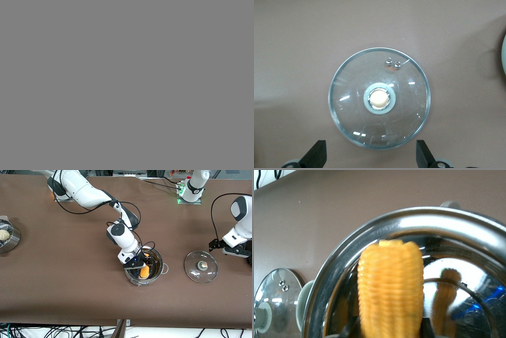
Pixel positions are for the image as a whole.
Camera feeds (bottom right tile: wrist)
Input: How far are the gripper fingertips from the corn near [390, 289], in inches?
Output: about 2.0 in
